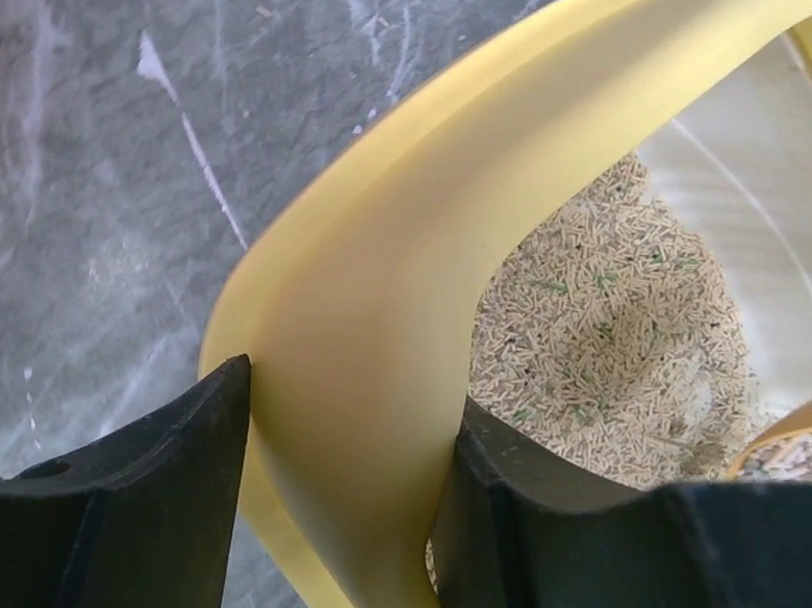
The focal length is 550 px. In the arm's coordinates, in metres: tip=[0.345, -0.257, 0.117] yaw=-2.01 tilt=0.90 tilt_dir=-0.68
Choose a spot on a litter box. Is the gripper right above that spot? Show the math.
Litter box: pixel (351, 304)
Where the gripper would land: (337, 374)
Error right in the image ≈ -0.004 m
Error up in the image ≈ 0.019 m
Image right, in the arm's axes = (cos(yaw), sin(yaw)) = (cos(-2.01), sin(-2.01)) = (-0.425, -0.905)
Image up, in the arm's axes = (-sin(yaw), cos(yaw)) = (0.905, -0.425)
Move = error right · image right + error up · image up = -0.004 · (-0.425, -0.905) + 0.019 · (0.905, -0.425) = (0.019, -0.004) m
New position = tip + move = (0.345, -0.257) + (0.019, -0.004) = (0.364, -0.261) m
Length of the move = √(0.019² + (-0.004)²) = 0.019 m
Lined up (within 0.02 m)? 0.019 < 0.02, so yes
